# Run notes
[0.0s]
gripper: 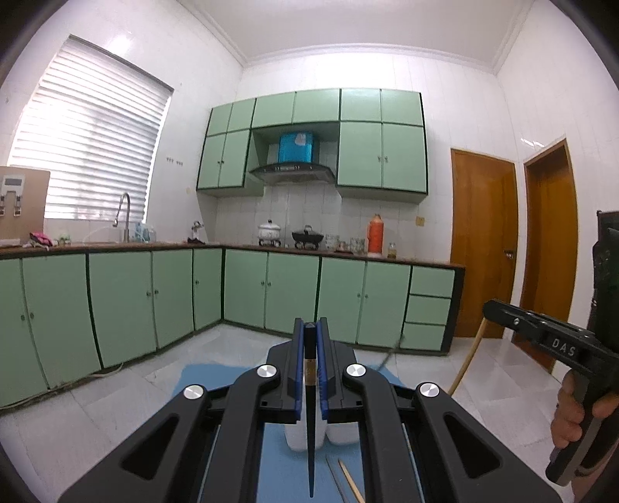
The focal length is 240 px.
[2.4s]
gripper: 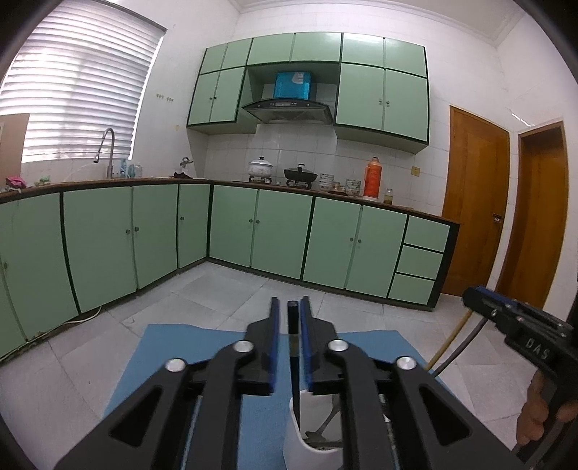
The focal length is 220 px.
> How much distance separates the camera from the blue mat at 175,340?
0.35 metres
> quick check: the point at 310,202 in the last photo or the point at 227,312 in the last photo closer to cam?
the point at 227,312 in the last photo
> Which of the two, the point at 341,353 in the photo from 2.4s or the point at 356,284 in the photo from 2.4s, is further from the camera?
the point at 356,284 in the photo from 2.4s
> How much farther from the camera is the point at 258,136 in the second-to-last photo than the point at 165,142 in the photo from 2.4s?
0.51 metres
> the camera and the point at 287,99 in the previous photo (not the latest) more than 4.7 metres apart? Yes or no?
no
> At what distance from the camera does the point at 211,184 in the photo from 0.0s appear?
2.24 metres
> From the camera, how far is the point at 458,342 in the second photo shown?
1.13 metres
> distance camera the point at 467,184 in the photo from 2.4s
1.64 metres
